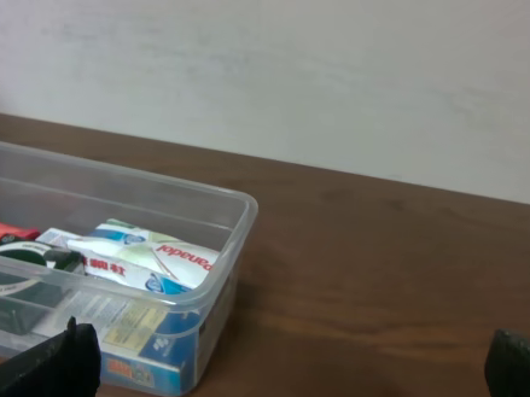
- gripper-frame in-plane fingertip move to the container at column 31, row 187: Left: 23 cm, down: 5 cm.
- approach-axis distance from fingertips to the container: 25 cm.
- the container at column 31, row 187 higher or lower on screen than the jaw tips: Higher.
